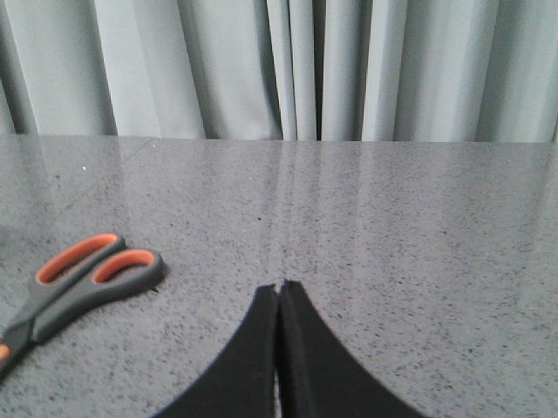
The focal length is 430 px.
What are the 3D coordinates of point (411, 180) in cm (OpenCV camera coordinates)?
(13.7, -2.0, 45.6)

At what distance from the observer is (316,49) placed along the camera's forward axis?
600 millimetres

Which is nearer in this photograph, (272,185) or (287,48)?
(272,185)

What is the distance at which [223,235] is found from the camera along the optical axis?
13.66 inches

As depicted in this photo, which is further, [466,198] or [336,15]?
[336,15]

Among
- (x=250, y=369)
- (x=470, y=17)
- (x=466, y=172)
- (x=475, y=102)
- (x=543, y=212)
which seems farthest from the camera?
(x=475, y=102)

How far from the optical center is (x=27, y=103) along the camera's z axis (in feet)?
2.114

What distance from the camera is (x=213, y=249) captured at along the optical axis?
0.327m

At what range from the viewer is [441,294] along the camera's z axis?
0.272 meters

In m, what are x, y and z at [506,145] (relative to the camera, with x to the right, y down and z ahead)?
(0.297, -0.071, 0.570)

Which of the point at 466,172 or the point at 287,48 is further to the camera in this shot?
the point at 287,48

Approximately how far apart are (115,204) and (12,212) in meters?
0.088

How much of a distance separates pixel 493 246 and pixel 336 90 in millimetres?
340

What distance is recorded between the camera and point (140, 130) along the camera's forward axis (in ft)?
2.056

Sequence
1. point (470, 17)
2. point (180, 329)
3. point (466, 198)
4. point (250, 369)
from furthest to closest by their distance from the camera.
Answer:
point (470, 17)
point (466, 198)
point (180, 329)
point (250, 369)

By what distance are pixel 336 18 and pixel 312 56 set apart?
0.058 metres

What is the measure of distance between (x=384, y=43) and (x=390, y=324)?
420 mm

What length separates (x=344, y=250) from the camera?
1.059 ft

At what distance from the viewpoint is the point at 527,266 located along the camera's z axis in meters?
0.303

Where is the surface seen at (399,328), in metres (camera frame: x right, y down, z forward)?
(0.067, 0.073, 0.244)

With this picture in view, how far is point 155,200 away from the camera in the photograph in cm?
41.4

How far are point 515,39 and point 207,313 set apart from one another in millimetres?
523

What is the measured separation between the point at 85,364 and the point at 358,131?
495mm
